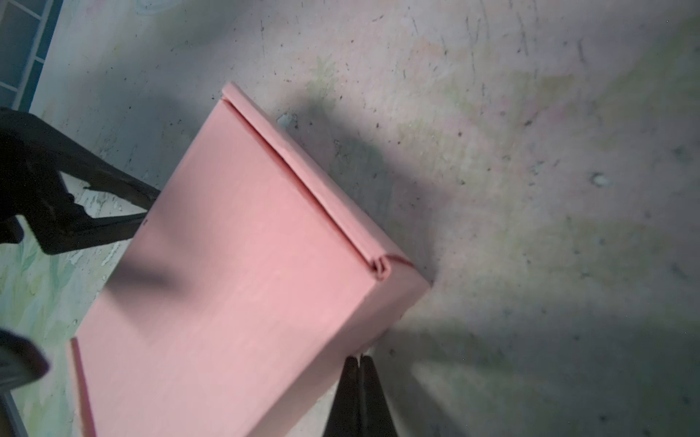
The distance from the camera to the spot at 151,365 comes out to 101 millimetres.
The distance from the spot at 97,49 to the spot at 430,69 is 420 millimetres.
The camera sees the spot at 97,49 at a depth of 302 millimetres.
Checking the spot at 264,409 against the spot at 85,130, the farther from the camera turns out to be the spot at 85,130.
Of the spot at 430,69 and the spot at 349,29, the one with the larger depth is the spot at 349,29.
